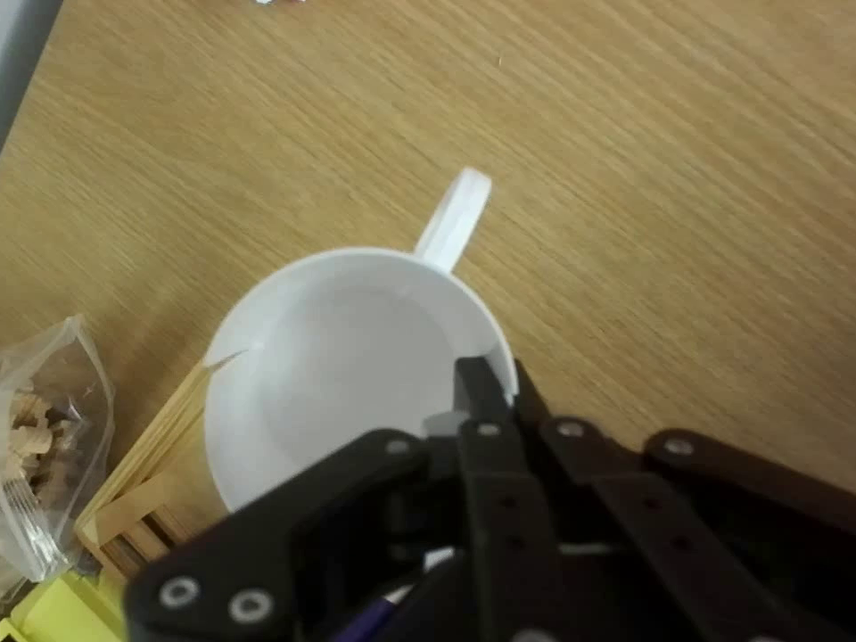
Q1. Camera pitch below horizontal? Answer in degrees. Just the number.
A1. 71

